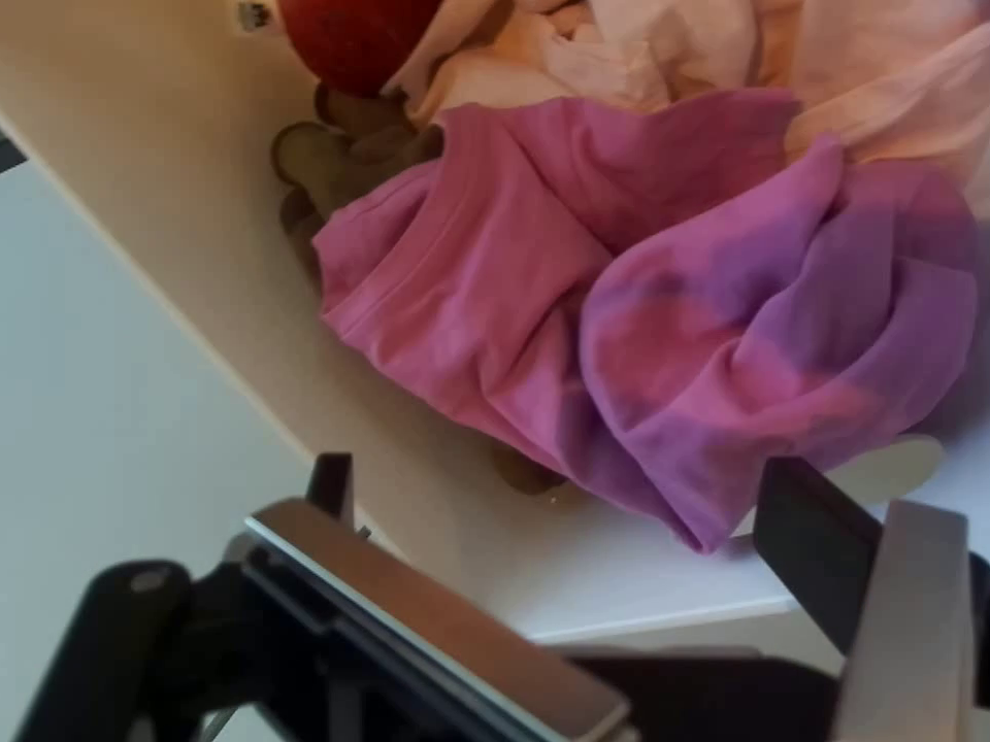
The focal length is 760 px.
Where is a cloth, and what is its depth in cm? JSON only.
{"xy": [702, 351], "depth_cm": 24.3}
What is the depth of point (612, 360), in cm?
25.1
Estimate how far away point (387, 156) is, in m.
0.332
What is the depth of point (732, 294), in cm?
23.8
